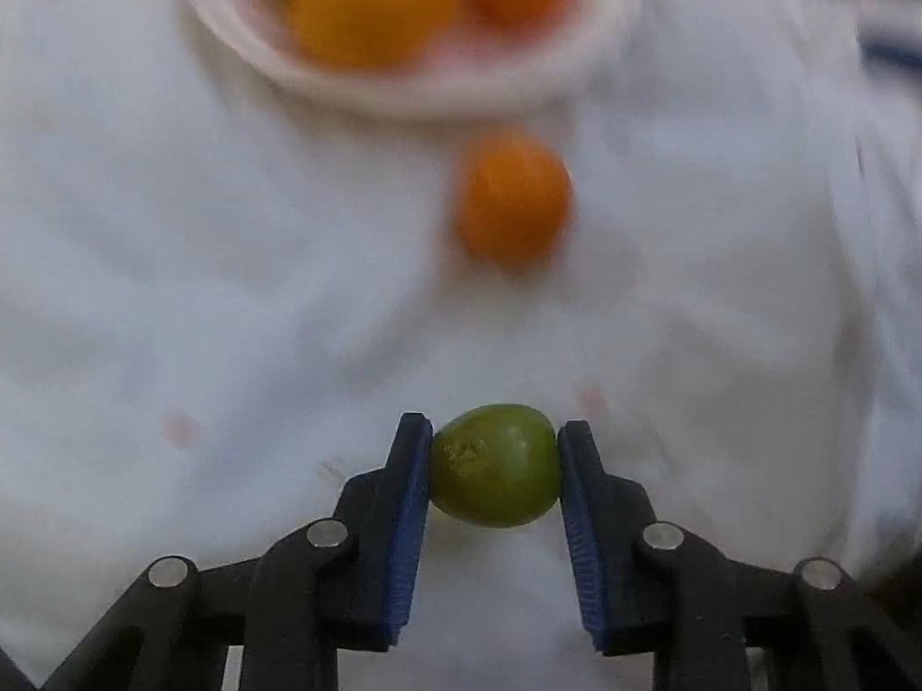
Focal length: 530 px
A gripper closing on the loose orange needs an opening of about 36 mm.
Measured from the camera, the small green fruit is 109 mm away.
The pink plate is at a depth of 167 mm.
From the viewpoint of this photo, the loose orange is 160 mm away.
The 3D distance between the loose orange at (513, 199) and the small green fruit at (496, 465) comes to 83 mm.
